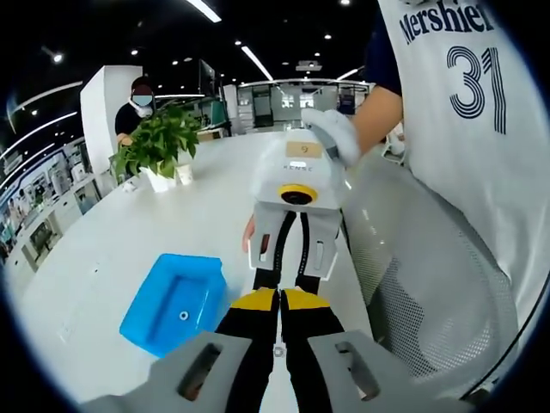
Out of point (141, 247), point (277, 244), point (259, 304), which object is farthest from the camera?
point (141, 247)

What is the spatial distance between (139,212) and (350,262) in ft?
2.135

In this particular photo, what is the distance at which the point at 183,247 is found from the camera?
348 millimetres

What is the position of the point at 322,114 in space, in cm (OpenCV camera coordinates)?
(3.4, -7.2, 12.5)

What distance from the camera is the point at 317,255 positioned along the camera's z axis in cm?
15.7

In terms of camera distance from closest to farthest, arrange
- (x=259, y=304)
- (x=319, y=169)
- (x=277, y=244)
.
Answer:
(x=259, y=304) < (x=319, y=169) < (x=277, y=244)

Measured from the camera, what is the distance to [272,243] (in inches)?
6.62

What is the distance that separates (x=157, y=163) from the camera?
524 millimetres

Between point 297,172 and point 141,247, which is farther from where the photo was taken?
point 141,247

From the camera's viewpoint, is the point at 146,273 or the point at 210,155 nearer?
the point at 146,273

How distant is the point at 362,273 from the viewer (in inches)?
10.87

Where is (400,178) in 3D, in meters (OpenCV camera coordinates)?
(0.217, -0.052, 0.265)

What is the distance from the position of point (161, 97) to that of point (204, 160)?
515.2 cm

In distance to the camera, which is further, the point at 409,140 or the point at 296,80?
the point at 296,80

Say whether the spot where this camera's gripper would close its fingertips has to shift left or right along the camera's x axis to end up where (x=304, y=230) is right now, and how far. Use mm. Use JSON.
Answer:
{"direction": "right", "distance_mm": 22}

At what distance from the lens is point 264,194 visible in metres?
0.137

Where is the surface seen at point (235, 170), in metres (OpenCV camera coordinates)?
(-0.178, -0.156, 0.737)

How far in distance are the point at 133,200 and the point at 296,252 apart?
708 millimetres

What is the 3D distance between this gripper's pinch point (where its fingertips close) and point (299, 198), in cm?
6.8

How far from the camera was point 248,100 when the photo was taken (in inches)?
205.18

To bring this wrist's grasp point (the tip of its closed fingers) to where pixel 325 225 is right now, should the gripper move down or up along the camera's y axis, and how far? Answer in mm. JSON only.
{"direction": "up", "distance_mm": 42}

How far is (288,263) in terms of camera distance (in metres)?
0.301

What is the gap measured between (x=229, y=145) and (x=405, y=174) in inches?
48.59

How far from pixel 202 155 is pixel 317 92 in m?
5.443

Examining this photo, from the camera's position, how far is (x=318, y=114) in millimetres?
126

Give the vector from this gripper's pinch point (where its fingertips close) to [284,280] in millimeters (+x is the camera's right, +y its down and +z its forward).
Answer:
(5, 56, 155)

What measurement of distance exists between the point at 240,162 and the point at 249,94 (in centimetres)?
559.2
